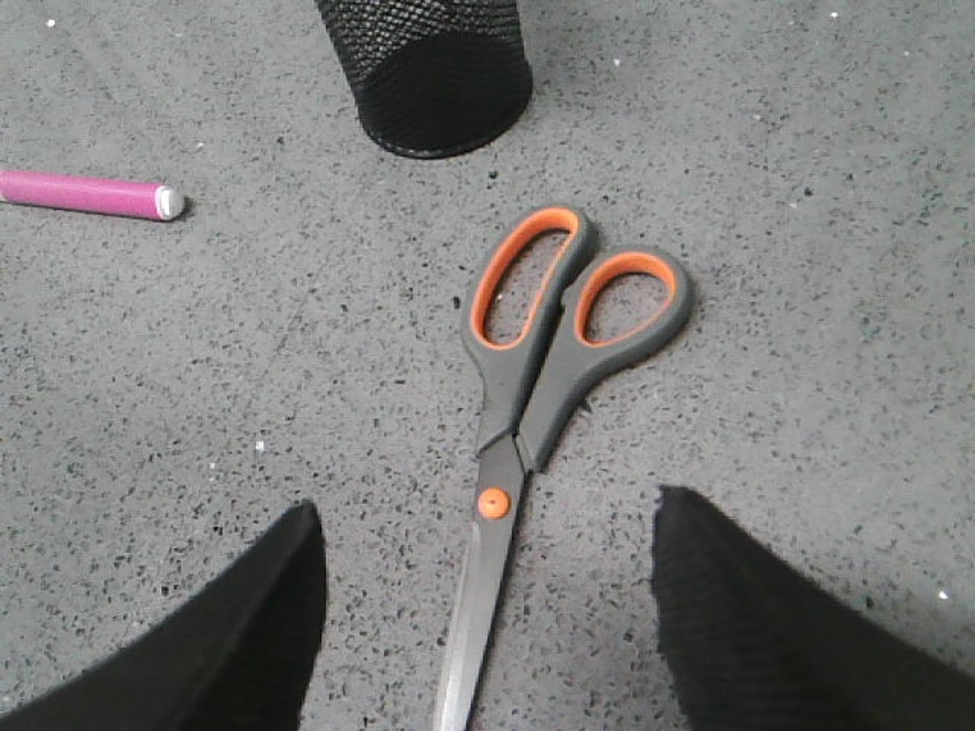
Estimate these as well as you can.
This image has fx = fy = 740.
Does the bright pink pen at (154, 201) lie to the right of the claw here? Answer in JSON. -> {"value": false}
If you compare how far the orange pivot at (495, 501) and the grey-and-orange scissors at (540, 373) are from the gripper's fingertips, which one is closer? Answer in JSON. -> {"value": "orange pivot"}
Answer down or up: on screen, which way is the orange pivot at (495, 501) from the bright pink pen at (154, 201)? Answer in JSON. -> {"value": "down"}
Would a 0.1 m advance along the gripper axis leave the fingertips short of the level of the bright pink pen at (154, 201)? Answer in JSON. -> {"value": true}
